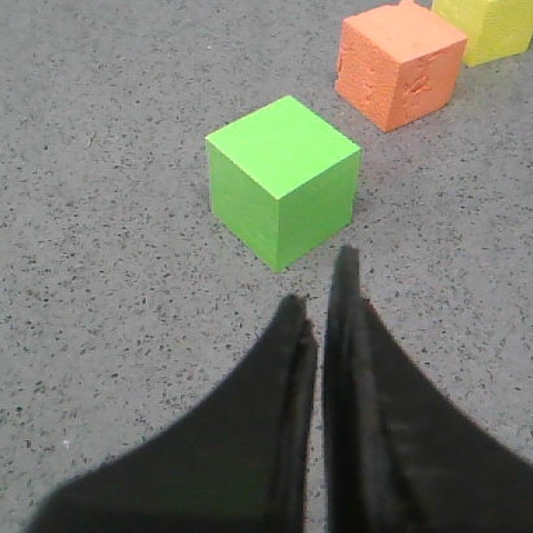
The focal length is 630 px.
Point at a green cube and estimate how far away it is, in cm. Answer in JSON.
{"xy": [284, 168], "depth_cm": 32.5}
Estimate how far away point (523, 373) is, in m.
0.33
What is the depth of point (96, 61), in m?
0.47
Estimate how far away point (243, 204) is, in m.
0.34
